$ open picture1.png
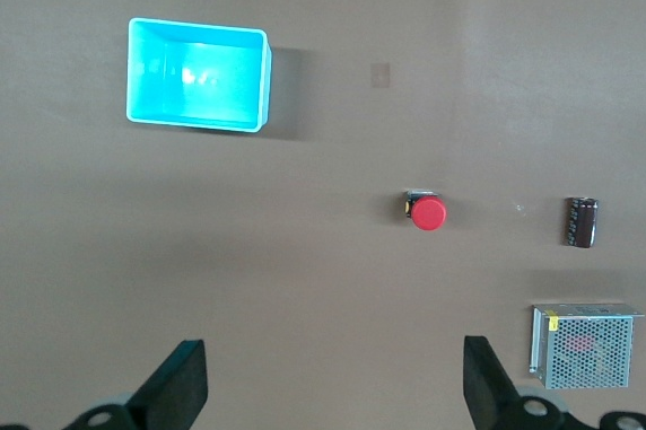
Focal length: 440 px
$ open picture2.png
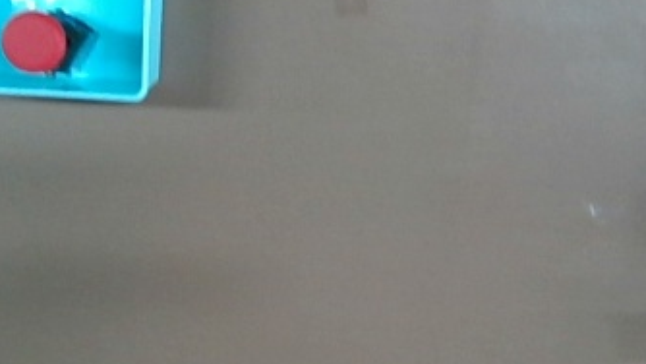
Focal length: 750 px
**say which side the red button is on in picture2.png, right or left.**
left

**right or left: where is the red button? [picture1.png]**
right

